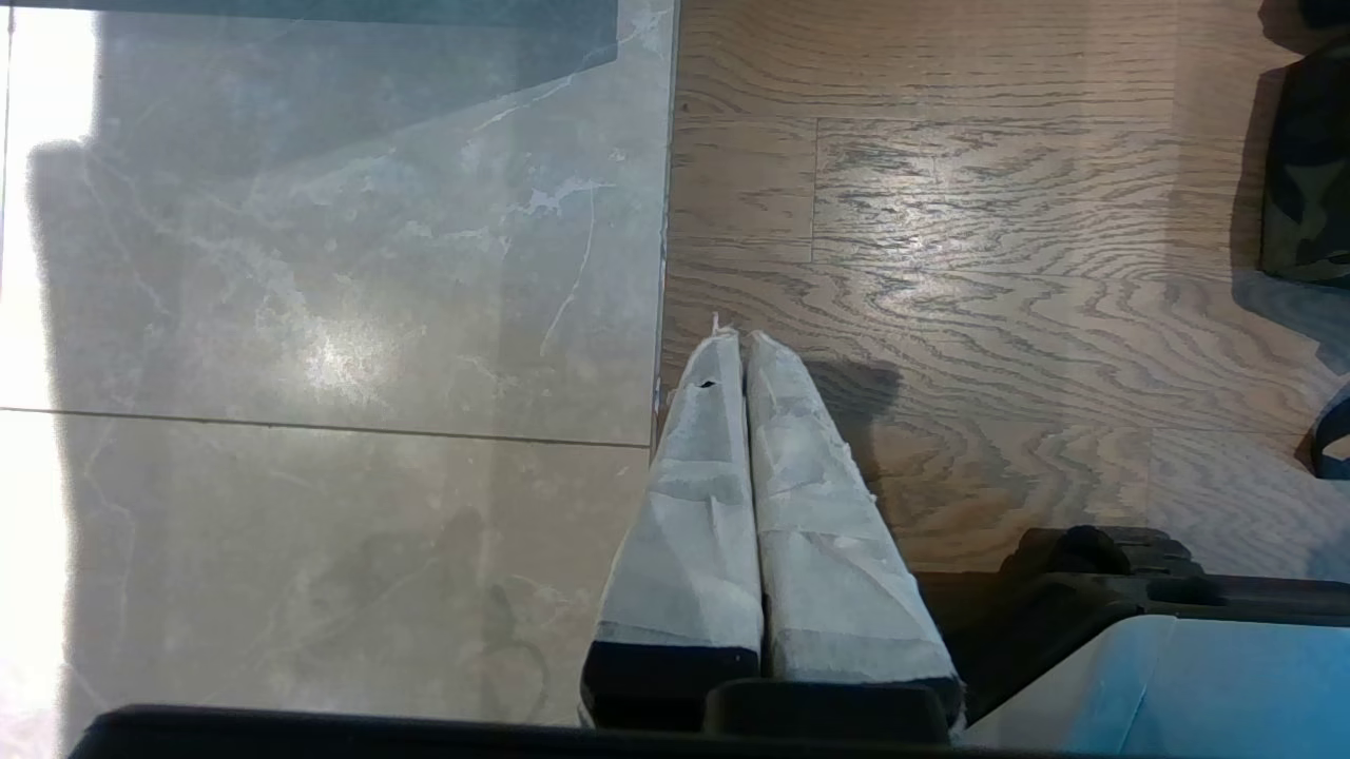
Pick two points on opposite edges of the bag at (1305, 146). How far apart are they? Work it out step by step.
Real span ~ 18.8 cm
Endpoints: (1305, 59), (1305, 280)
Span in pixels = 280 - 59 = 221 px
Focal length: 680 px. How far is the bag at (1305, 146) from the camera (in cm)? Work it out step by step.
Distance from the camera = focal length * real span / span in pixels = 680 * 18.8 / 221 = 57.8 cm
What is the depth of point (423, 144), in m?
0.606
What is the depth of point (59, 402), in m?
0.625
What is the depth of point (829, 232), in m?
0.600
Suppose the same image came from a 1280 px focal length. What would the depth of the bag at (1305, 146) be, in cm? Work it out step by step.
Distance from the camera = focal length * real span / span in pixels = 1280 * 18.8 / 221 = 108.9 cm
